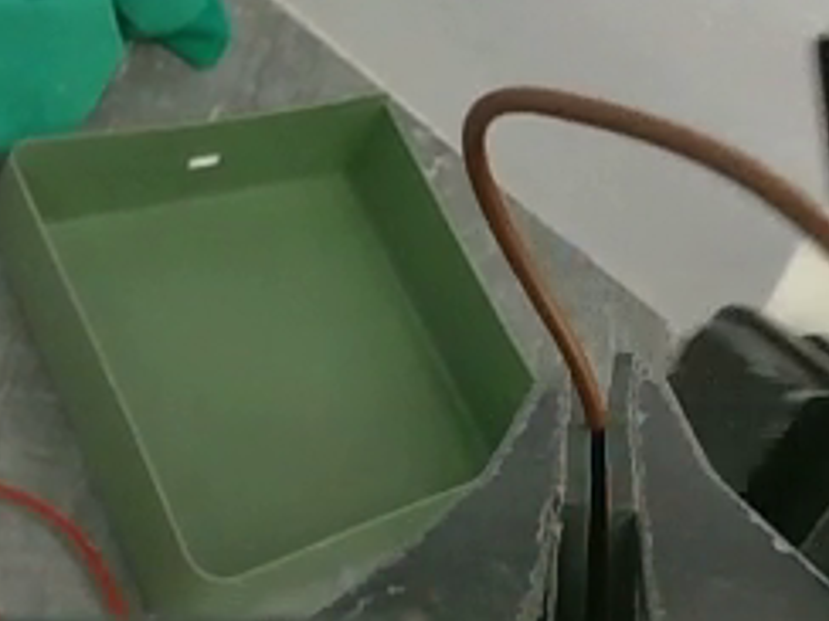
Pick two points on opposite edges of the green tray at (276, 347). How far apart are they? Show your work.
Physical size ≈ 19.2 cm
Edges: (70, 416), (463, 255)
Size in the image = √((463 - 70)² + (416 - 255)²) = 425 px
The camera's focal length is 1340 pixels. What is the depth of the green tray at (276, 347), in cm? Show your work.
Distance from the camera = focal length × physical size / size in the image = 1340 × 19.2 / 425 = 60.5 cm
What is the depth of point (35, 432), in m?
0.536
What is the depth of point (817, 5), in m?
0.662
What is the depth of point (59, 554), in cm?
51.5
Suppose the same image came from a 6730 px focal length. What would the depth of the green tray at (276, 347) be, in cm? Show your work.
Distance from the camera = focal length × physical size / size in the image = 6730 × 19.2 / 425 = 304.0 cm
